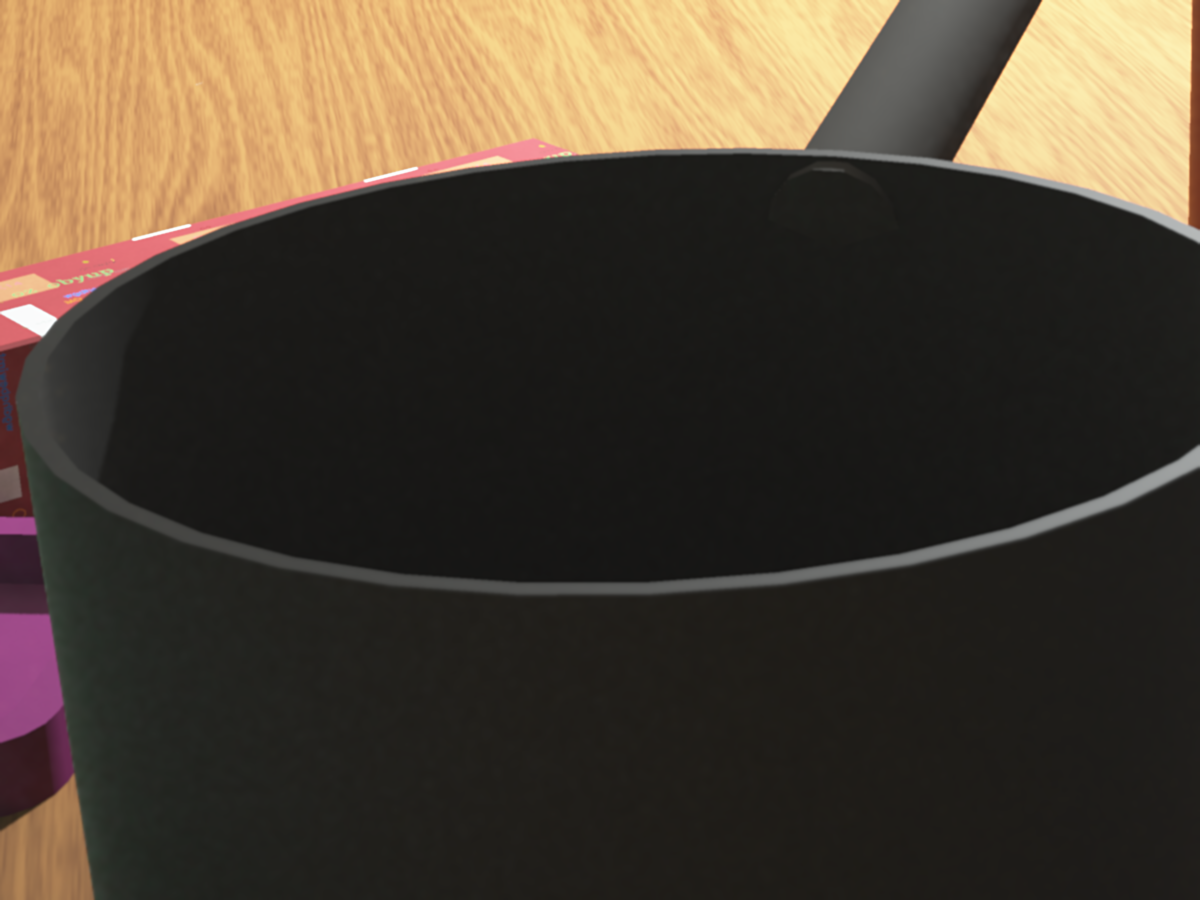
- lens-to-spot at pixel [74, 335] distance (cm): 45.6
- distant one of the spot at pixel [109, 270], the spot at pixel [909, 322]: spot at pixel [109, 270]
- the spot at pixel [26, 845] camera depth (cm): 51.4
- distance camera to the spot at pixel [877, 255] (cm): 51.2
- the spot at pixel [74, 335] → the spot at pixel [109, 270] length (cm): 20.8
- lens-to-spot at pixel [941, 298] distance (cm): 50.9
